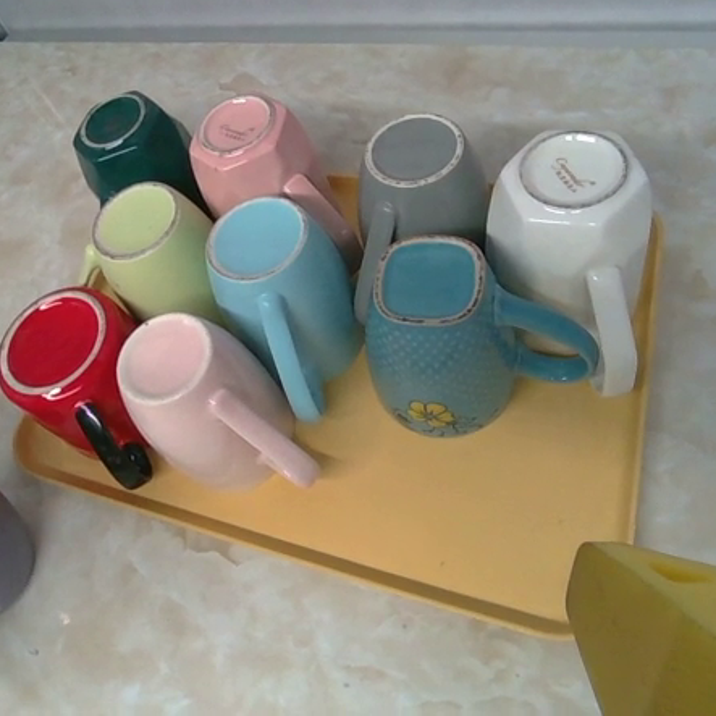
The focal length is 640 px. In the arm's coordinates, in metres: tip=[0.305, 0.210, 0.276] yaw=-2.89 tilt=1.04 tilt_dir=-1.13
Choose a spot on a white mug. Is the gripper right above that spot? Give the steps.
White mug: at (571, 199)
Going straight down, the gripper lands at: (437, 682)
Error right in the picture: about 0.096 m
Error up in the picture: about 0.183 m
Picture right, in the arm's axes = (cos(yaw), sin(yaw)) = (cos(-2.89), sin(-2.89)) = (-0.969, -0.249)
Picture up, in the arm's axes = (-sin(yaw), cos(yaw)) = (0.249, -0.969)
Move = error right * picture right + error up * picture up = 0.096 * (-0.969, -0.249) + 0.183 * (0.249, -0.969) = (-0.047, -0.201) m
Goal = tip + move = (0.305, 0.210) + (-0.047, -0.201) = (0.258, 0.009) m
Length of the move = sqrt((-0.047)^2 + (-0.201)^2) = 0.206 m
Lined up (within 0.02 m)? 0.206 >= 0.02, so no
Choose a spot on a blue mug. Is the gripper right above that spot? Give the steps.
Blue mug: at (446, 353)
Going straight down, the gripper lands at: (437, 682)
Error right in the picture: about 0.030 m
Error up in the picture: about 0.129 m
Picture right, in the arm's axes = (cos(yaw), sin(yaw)) = (cos(-2.89), sin(-2.89)) = (-0.969, -0.249)
Picture up, in the arm's axes = (-sin(yaw), cos(yaw)) = (0.249, -0.969)
Move = error right * picture right + error up * picture up = 0.030 * (-0.969, -0.249) + 0.129 * (0.249, -0.969) = (0.003, -0.132) m
Goal = tip + move = (0.305, 0.210) + (0.003, -0.132) = (0.308, 0.078) m
Length of the move = sqrt(0.003^2 + (-0.132)^2) = 0.132 m
Lined up (within 0.02 m)? 0.132 >= 0.02, so no
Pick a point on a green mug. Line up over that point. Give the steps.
Green mug: at (130, 143)
Going straight down, the gripper lands at: (437, 682)
Error right in the picture: about -0.137 m
Error up in the picture: about 0.295 m
Picture right, in the arm's axes = (cos(yaw), sin(yaw)) = (cos(-2.89), sin(-2.89)) = (-0.969, -0.249)
Picture up, in the arm's axes = (-sin(yaw), cos(yaw)) = (0.249, -0.969)
Move = error right * picture right + error up * picture up = -0.137 * (-0.969, -0.249) + 0.295 * (0.249, -0.969) = (0.206, -0.252) m
Goal = tip + move = (0.305, 0.210) + (0.206, -0.252) = (0.511, -0.042) m
Length of the move = sqrt(0.206^2 + (-0.252)^2) = 0.325 m
Lined up already (within 0.02 m)? 0.325 >= 0.02, so no
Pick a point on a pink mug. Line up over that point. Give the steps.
Pink mug: at (206, 404)
Going straight down, the gripper lands at: (437, 682)
Error right in the picture: about -0.086 m
Error up in the picture: about 0.117 m
Picture right, in the arm's axes = (cos(yaw), sin(yaw)) = (cos(-2.89), sin(-2.89)) = (-0.969, -0.249)
Picture up, in the arm's axes = (-sin(yaw), cos(yaw)) = (0.249, -0.969)
Move = error right * picture right + error up * picture up = -0.086 * (-0.969, -0.249) + 0.117 * (0.249, -0.969) = (0.112, -0.092) m
Goal = tip + move = (0.305, 0.210) + (0.112, -0.092) = (0.417, 0.118) m
Length of the move = sqrt(0.112^2 + (-0.092)^2) = 0.145 m
Lined up already (within 0.02 m)? 0.145 >= 0.02, so no
